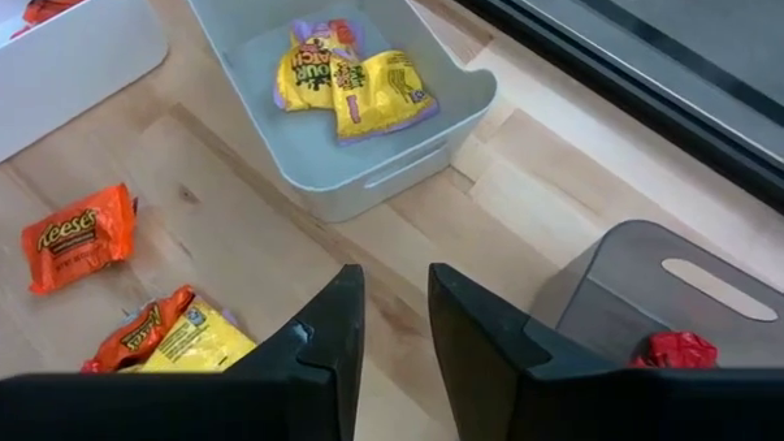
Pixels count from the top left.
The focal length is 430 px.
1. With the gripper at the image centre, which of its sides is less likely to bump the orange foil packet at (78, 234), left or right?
right
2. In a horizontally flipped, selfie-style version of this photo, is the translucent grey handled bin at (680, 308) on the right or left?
left
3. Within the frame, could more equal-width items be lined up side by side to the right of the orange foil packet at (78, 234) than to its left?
yes
